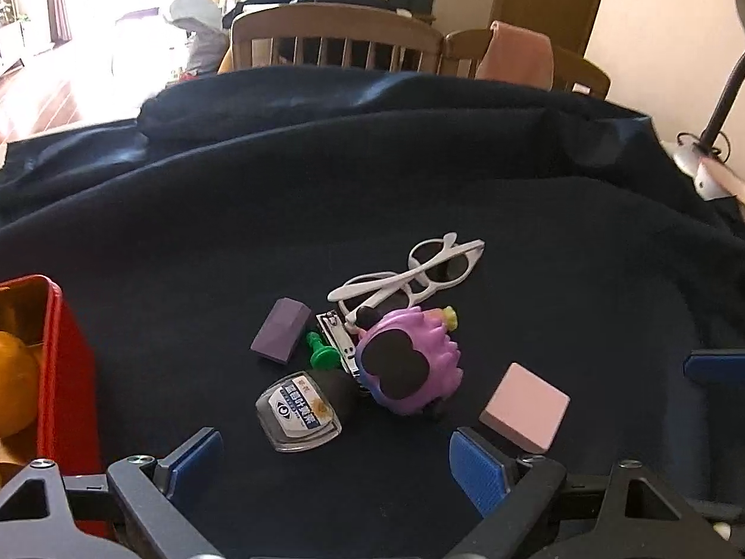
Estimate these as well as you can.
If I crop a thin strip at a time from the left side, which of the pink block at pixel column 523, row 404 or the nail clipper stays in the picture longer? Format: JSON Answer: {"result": "the pink block"}
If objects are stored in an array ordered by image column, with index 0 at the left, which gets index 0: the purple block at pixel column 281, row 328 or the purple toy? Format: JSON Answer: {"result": "the purple block"}
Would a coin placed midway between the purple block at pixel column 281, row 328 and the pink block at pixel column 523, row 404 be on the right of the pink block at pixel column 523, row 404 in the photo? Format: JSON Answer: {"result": "no"}
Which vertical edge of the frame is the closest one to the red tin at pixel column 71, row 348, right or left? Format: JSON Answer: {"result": "left"}
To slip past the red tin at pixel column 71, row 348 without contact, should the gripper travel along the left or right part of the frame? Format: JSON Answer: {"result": "right"}
